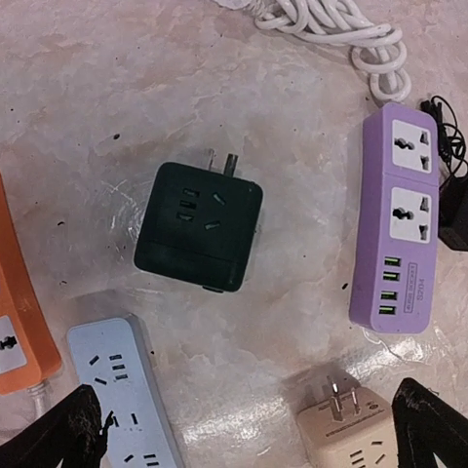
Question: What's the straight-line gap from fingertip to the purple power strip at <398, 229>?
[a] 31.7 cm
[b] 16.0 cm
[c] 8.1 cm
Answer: b

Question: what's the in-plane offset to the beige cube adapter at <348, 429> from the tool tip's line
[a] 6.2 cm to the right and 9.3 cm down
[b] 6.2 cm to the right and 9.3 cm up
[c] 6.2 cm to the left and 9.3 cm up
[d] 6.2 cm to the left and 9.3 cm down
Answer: a

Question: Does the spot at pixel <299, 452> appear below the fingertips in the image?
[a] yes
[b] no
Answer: a

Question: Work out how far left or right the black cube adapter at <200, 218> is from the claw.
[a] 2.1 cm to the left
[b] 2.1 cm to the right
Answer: a

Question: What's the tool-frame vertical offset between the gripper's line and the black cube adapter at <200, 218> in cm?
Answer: 2.0 cm up

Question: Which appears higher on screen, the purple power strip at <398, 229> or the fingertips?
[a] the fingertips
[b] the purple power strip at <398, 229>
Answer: b

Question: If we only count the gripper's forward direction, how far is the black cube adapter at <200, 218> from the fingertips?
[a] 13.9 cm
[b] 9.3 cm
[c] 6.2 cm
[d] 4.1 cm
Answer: b

